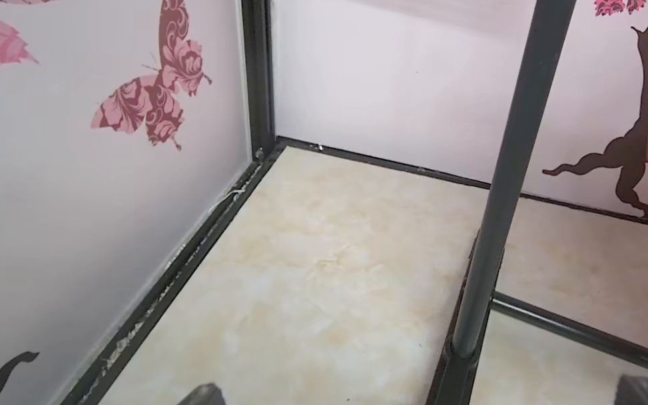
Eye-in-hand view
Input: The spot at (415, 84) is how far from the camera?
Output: The depth is 25.3in.
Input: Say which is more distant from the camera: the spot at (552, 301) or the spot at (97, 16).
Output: The spot at (552, 301), it's more distant.
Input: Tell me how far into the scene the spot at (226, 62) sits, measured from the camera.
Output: Looks like 24.7in.
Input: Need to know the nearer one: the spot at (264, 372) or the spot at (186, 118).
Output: The spot at (264, 372) is closer.
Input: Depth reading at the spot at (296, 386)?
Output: It's 17.5in away.
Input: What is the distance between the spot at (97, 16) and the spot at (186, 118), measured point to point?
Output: Close to 6.6in.
